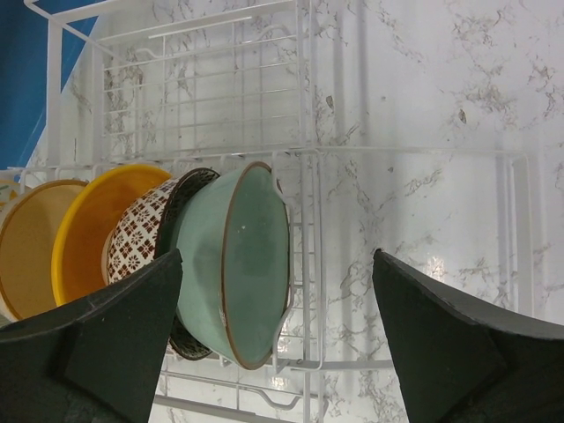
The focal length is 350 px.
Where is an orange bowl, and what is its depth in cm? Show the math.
Position in the image: (92, 216)
Endpoints: (55, 299), (136, 165)
Size in pixels = √((136 - 55)² + (299 - 165)²) = 157 px
Real size ≈ 9.1 cm
Depth = focal length · real size / size in pixels = 350 · 9.1 / 157 = 20.3 cm
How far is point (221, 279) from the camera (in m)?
0.15
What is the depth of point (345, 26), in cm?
36.0
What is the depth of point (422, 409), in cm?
9.9
